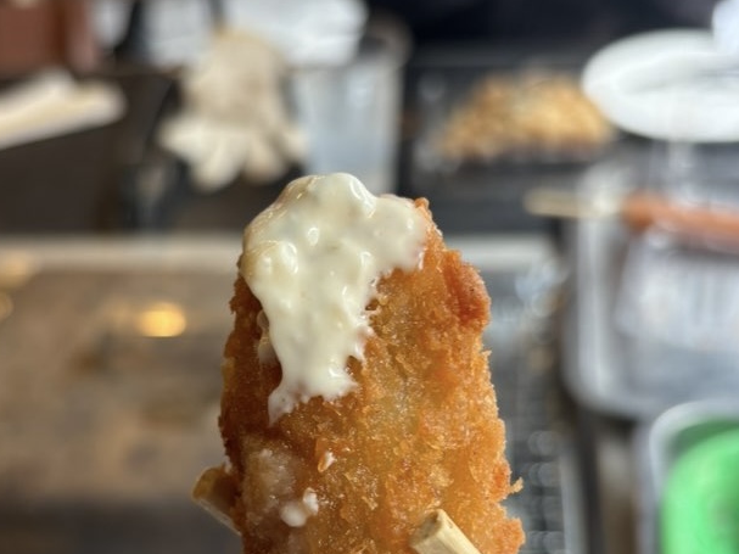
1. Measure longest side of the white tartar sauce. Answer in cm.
3.0cm
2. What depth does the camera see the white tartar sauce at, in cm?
16.3cm
